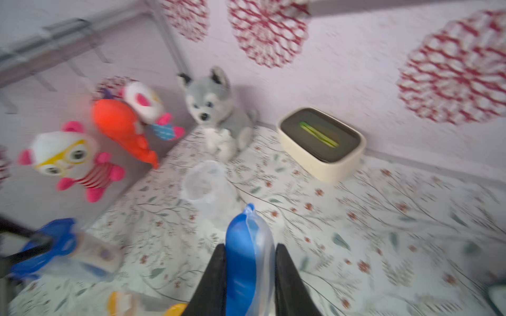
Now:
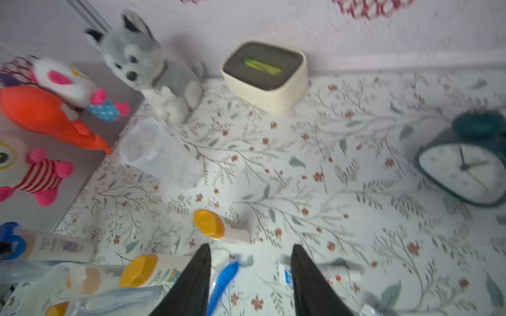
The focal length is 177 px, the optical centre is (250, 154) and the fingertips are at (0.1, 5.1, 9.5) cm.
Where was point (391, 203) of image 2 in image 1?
out of view
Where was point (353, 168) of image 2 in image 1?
[405, 271]
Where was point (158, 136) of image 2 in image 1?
[219, 182]
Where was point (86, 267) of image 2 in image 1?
[130, 297]
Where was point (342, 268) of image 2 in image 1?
out of view
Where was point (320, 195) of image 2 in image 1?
[364, 289]
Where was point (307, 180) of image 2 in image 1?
[351, 266]
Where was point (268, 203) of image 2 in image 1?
[305, 278]
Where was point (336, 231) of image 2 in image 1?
out of view
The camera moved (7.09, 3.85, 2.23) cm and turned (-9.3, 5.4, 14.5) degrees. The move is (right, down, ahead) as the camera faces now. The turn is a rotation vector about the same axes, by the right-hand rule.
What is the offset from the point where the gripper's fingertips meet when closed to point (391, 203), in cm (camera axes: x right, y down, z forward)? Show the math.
In image 1: out of view, so can't triangulate
Depth by eye ≈ 25.6 cm
Right of the camera ≈ 20.4 cm
Down from the camera ≈ 6.6 cm
Offset = (right, down, depth) − fingertips = (20.4, 6.6, 25.6) − (0.1, 5.1, 9.5) = (20.3, 1.5, 16.1) cm
Between the fingers? no
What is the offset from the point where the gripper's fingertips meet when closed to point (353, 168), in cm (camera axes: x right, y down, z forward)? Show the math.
In image 1: (405, 271)
Lens distortion: small
Without the rotation = (405, 271) rotated by (9.3, -5.4, -14.5) degrees = (386, 194)
Disparity in x = 386 − 353 = 33 px
Pixels from centre = 386 − 250 = 136 px
Depth = (focal length × move right − pixels from centre × move ahead) / disparity = (177 × 7.09 − 136 × 2.23) / 33 = (1254.93 − 303.28) / 33 = 951.65 / 33 = 28.8 cm
Right of the camera ≈ 16.8 cm
Down from the camera ≈ 2.1 cm
Offset = (right, down, depth) − fingertips = (16.8, 2.1, 28.8) − (0.1, 5.1, 9.5) = (16.7, -3.0, 19.3) cm
Between the fingers? no
